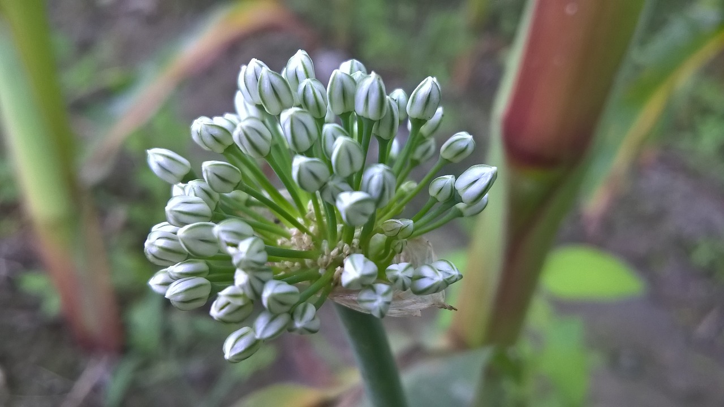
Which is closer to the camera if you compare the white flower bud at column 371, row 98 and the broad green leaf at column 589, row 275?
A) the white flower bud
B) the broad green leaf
A) the white flower bud
